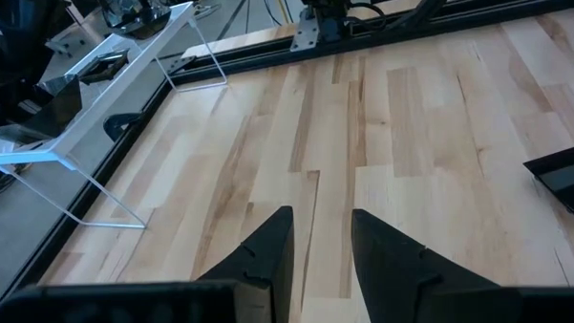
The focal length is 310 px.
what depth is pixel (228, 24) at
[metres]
3.299 metres
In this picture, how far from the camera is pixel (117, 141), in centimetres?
56.9 centimetres
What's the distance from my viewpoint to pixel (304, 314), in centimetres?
27.4 centimetres
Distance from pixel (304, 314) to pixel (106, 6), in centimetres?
50.8 centimetres
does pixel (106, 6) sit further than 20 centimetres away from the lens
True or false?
true
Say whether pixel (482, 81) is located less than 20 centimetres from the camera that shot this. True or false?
false
